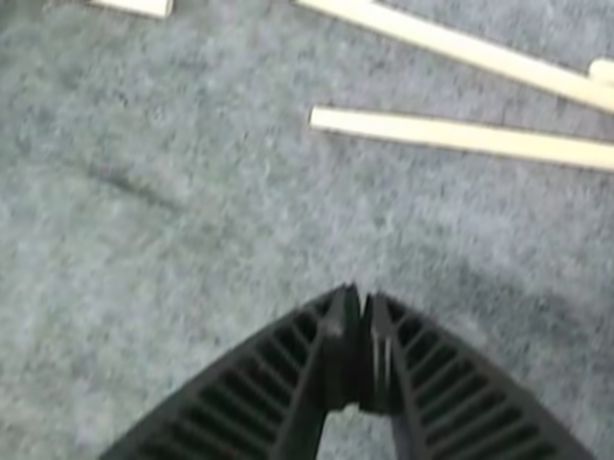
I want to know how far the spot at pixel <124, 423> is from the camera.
About 6.2in.
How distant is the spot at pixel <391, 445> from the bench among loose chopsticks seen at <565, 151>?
About 2.8in.
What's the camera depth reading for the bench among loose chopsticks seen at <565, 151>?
About 6.3in.
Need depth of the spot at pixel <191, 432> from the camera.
About 3.9in.
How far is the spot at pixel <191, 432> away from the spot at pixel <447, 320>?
About 2.8in.
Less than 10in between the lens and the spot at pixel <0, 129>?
Yep.
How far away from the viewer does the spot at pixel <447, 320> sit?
About 6.2in.
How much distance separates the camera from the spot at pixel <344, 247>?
About 6.3in.
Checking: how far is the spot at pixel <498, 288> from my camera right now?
About 6.2in.
